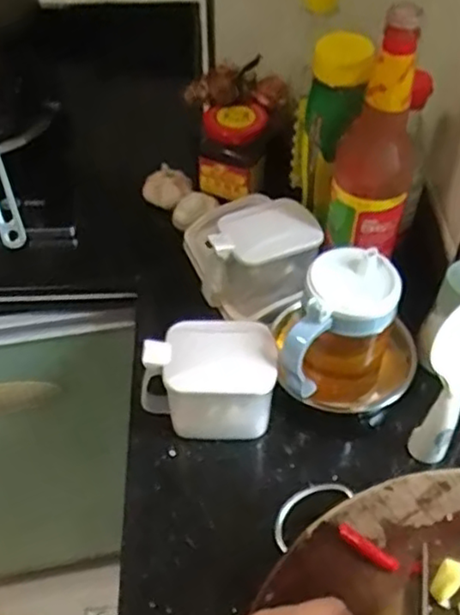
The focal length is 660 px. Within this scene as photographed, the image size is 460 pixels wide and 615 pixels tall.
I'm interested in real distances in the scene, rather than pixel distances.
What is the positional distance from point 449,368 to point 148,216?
434mm

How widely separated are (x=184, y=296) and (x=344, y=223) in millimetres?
214

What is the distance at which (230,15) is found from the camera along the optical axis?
720 mm

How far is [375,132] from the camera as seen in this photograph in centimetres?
57.3

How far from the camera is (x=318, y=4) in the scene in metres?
0.66

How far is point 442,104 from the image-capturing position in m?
0.69

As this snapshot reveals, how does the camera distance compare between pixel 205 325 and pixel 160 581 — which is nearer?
pixel 160 581

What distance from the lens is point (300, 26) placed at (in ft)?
2.31

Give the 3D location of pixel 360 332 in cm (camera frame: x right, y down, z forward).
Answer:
(10.6, 2.1, 54.0)

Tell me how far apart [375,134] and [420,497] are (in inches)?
11.96

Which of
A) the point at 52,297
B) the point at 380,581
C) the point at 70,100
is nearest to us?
the point at 380,581

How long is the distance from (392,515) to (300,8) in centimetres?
51.0

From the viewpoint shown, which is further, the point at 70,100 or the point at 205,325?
the point at 70,100

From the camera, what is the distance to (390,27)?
0.50 meters

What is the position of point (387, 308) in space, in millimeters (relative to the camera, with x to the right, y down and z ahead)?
(127, 1, 531)

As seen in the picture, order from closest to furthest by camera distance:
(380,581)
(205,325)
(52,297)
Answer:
1. (380,581)
2. (205,325)
3. (52,297)

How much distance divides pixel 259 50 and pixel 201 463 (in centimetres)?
44.8

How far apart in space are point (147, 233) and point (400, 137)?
32.7 centimetres

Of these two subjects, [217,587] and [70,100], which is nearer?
[217,587]

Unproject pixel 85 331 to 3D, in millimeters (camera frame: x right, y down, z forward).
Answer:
(-169, 28, 769)

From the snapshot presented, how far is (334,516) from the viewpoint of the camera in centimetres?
48.5

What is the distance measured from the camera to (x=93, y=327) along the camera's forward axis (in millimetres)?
766

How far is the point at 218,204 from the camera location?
2.532 feet
